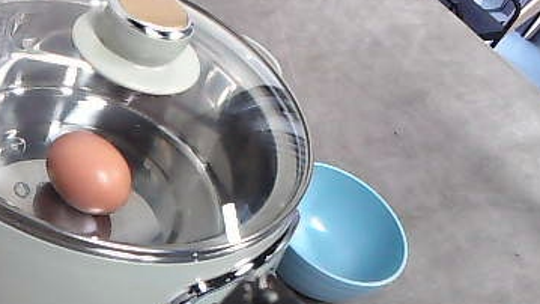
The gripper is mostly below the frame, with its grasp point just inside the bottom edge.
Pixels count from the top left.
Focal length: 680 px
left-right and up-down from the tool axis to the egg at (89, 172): Left by 9.9 centimeters, down by 7.6 centimeters.
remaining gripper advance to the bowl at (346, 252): 36.9 centimeters.
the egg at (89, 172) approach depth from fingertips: 25.7 centimeters.
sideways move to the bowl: Right by 7.0 centimeters.
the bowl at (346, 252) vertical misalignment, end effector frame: Down by 18.8 centimeters.
